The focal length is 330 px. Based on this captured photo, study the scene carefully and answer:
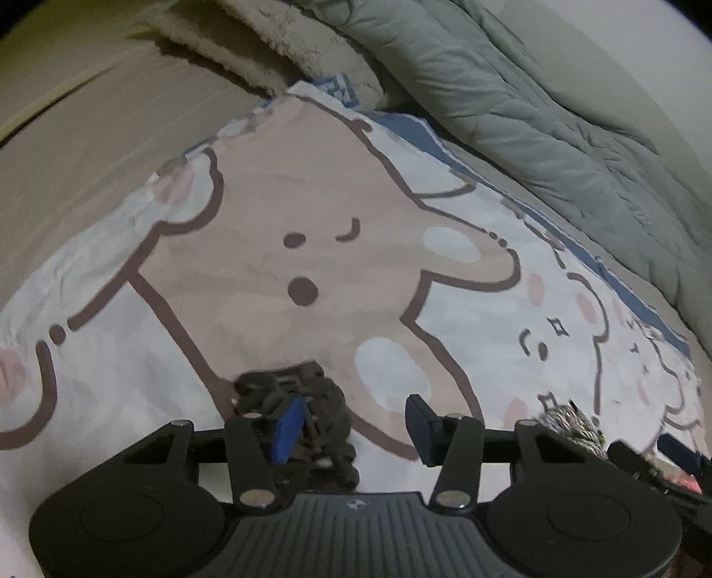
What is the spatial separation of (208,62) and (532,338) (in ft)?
2.118

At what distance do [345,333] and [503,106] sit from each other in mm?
517

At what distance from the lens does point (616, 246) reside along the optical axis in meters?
0.537

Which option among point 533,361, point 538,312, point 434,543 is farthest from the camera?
point 538,312

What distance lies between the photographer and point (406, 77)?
42.9cm

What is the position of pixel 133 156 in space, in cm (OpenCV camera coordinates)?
(-24.7, -18.7, 27.1)

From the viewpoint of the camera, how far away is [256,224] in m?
0.267

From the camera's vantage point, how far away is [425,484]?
0.207m

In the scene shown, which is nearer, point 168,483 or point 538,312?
point 168,483

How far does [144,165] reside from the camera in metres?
0.271

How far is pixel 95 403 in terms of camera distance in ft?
0.499

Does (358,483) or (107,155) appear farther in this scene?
(107,155)

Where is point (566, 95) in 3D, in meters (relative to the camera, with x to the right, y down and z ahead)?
(0.561, -0.612, 0.588)

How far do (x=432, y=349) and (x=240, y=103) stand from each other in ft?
1.382

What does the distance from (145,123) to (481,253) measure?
0.443m

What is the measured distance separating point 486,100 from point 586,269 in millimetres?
326

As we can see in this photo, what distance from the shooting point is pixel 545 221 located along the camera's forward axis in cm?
45.1

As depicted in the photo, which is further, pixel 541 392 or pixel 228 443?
pixel 541 392

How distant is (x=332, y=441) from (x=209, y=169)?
245 millimetres

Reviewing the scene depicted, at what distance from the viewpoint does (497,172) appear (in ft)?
1.693

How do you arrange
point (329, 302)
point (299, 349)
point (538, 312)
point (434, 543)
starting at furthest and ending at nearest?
point (538, 312)
point (329, 302)
point (299, 349)
point (434, 543)

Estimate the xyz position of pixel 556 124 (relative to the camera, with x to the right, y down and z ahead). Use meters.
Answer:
(0.420, -0.419, 0.505)

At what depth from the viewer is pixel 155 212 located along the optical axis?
0.215 m
